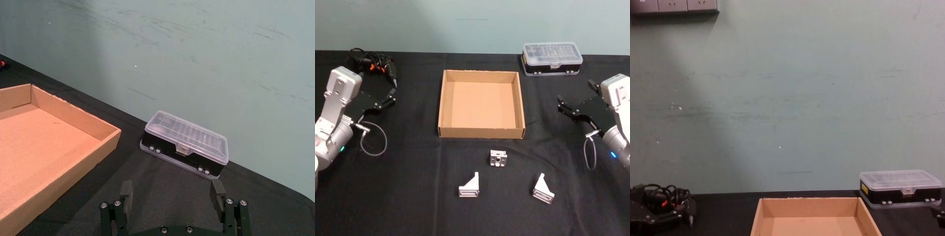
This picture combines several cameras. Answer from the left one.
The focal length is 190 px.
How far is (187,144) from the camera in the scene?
13.14 inches

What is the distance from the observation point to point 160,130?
1.138 feet

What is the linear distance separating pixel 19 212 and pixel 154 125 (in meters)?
0.226

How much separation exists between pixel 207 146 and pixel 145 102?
0.428m

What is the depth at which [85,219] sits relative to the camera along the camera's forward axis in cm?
21.6

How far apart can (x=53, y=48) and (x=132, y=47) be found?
35.7cm

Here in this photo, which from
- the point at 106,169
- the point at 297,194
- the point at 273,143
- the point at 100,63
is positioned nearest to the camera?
the point at 106,169

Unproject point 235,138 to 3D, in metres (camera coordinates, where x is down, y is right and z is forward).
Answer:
(0.071, 0.269, 0.664)

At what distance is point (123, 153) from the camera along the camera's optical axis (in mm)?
336

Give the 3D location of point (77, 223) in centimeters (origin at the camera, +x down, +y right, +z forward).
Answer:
(11.5, -8.7, 21.0)

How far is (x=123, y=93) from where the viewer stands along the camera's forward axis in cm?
75.2

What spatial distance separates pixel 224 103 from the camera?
63.5 cm

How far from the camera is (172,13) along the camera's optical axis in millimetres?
595

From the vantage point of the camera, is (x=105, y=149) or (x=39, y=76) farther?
(x=39, y=76)

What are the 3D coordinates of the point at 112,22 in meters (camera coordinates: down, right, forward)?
(-0.334, -0.154, 0.669)

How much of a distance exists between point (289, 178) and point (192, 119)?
1.245ft

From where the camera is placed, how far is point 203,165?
33.4 centimetres

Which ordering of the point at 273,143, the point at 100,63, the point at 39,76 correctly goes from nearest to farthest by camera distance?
the point at 39,76 < the point at 273,143 < the point at 100,63

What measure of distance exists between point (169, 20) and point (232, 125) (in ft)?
1.308

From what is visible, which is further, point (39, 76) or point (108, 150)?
point (39, 76)

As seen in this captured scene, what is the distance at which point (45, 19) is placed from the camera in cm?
75.2

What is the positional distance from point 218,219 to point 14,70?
0.544 m

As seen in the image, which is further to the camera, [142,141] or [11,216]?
[142,141]
